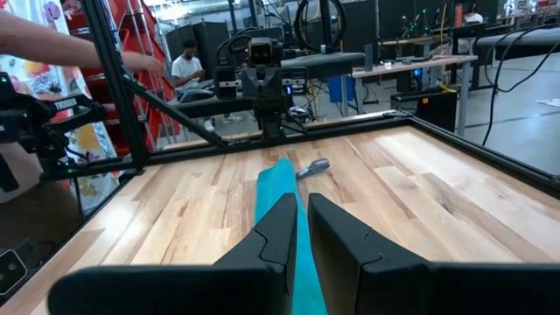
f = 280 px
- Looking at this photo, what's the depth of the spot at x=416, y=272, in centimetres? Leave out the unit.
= 4.0
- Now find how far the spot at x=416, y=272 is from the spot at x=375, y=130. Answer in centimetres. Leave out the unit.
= 77.2
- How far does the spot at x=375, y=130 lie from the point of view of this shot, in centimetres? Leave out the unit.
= 76.8
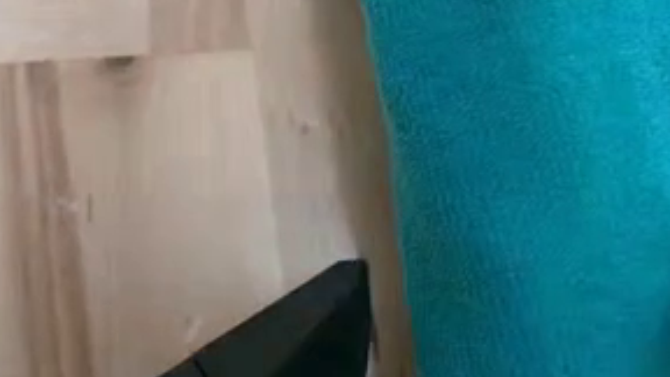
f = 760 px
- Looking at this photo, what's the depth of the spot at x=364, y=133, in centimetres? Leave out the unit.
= 12.9
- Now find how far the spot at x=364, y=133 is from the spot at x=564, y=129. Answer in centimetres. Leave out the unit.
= 3.6
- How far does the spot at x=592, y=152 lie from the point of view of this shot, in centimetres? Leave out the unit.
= 10.7
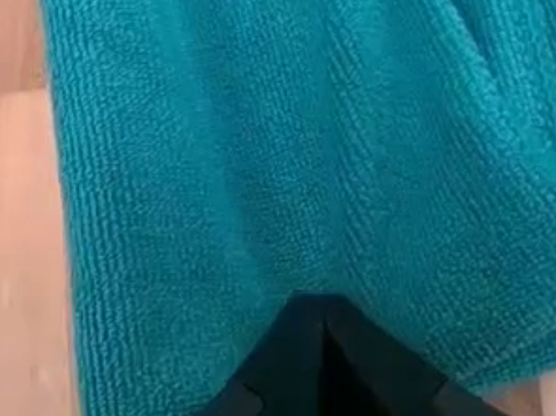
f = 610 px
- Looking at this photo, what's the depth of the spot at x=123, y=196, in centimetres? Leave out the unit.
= 11.8
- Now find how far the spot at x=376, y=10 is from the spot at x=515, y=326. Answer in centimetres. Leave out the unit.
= 6.3
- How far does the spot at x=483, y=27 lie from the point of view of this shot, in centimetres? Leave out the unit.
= 11.5
